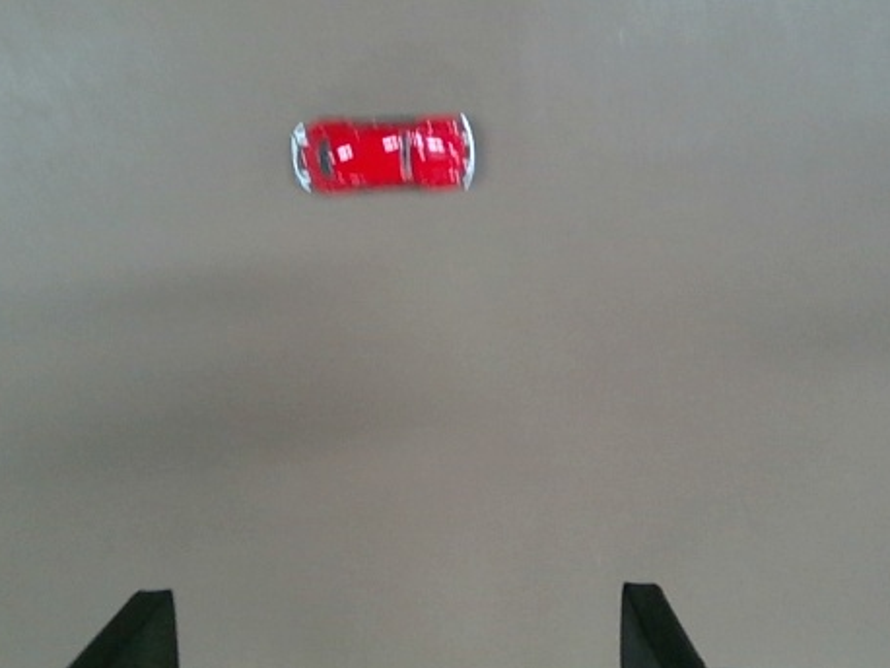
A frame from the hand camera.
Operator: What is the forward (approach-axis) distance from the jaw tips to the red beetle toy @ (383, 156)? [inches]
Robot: ~13.3 inches.
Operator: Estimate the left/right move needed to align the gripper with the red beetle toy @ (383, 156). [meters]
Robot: Left: 0.034 meters.
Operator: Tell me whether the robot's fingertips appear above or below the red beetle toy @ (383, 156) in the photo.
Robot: Below.
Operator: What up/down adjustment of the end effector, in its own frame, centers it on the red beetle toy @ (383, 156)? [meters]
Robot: Up: 0.138 meters.
